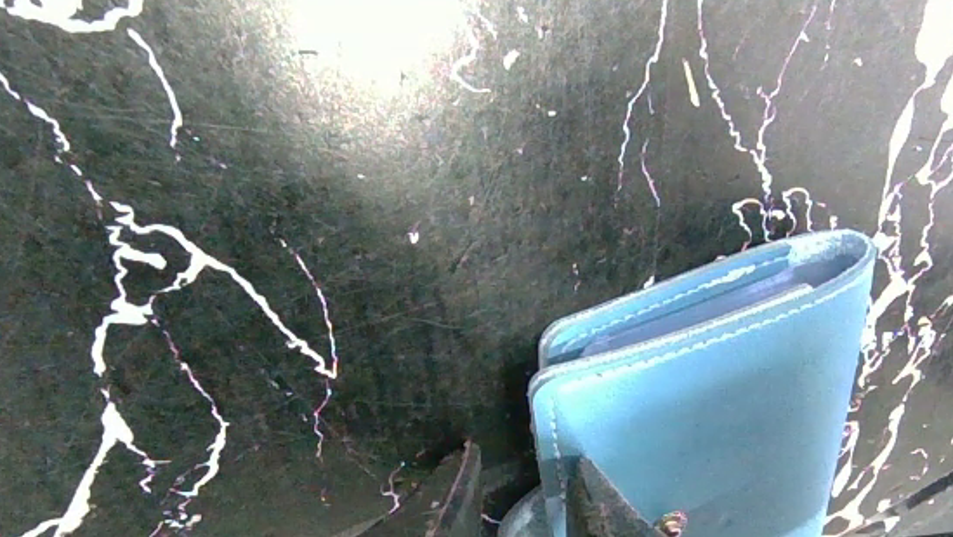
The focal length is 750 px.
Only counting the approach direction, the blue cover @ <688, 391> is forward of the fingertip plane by 7 millimetres.
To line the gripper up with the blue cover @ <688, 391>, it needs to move 33 millimetres right.
